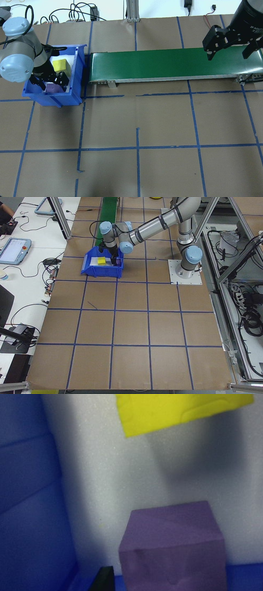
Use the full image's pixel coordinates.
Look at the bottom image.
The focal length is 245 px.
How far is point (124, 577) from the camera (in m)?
0.14
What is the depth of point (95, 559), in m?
0.20
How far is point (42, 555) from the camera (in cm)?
15.6
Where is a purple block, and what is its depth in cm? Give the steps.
Location: (174, 557)
Endpoints: (119, 559), (226, 554)
Span in the image = √((226 - 119)² + (559 - 554)²) = 107 px
True span ≈ 5.9 cm
Depth = focal length · true span / span in the image = 245 · 5.9 / 107 = 13.5 cm
